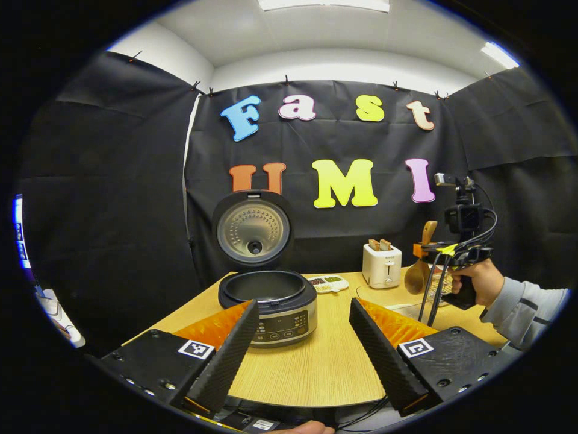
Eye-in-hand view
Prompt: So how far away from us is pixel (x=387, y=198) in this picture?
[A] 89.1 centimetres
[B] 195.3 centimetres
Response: [A]

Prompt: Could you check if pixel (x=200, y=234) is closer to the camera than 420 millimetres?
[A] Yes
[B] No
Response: [B]

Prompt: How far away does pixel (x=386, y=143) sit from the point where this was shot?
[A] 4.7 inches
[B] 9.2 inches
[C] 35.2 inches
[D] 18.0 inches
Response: [C]

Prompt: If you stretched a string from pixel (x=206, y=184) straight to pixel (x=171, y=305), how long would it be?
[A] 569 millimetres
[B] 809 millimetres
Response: [B]

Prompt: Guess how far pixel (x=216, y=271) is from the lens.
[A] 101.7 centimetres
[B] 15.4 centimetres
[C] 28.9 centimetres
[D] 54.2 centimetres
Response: [A]

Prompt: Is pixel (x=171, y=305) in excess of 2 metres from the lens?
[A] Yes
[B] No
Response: [B]

